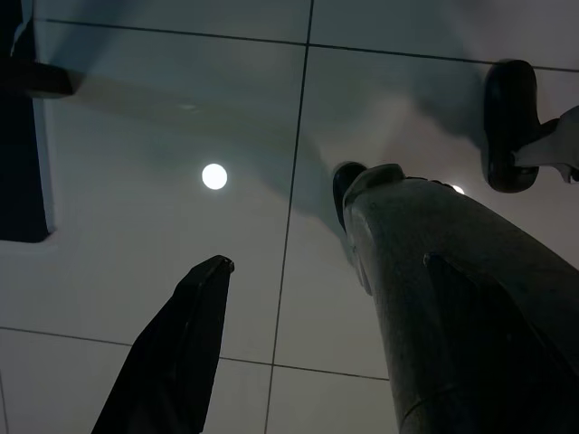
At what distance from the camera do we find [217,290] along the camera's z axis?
3.85 inches

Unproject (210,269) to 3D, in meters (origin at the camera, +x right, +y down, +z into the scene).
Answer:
(-0.022, 0.014, 0.096)

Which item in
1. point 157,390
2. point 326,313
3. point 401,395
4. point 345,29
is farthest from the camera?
point 326,313

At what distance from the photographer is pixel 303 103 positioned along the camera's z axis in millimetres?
560

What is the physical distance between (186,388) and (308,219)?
0.540 metres

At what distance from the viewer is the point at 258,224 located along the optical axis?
2.020 feet

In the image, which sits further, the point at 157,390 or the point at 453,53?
the point at 453,53

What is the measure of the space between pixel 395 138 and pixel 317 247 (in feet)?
0.705

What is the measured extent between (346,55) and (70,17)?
405mm

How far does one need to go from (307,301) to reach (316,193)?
196mm

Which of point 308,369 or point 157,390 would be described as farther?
point 308,369

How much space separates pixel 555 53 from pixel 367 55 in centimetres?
26.9

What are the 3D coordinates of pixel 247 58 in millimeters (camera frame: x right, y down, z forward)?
(-72, -230, 546)

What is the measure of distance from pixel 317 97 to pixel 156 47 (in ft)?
0.818

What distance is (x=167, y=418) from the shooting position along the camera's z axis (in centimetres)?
6.9

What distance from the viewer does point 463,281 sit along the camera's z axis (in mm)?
92

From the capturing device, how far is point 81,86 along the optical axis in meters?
0.562

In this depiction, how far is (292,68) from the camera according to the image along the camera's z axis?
0.547 m

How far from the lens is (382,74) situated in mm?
546

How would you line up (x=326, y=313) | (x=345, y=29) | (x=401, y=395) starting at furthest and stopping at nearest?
(x=326, y=313), (x=345, y=29), (x=401, y=395)

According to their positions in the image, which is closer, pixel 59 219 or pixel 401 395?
pixel 401 395

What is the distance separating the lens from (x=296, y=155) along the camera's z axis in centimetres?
58.3

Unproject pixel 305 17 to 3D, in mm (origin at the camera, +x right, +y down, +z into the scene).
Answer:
(13, -281, 528)
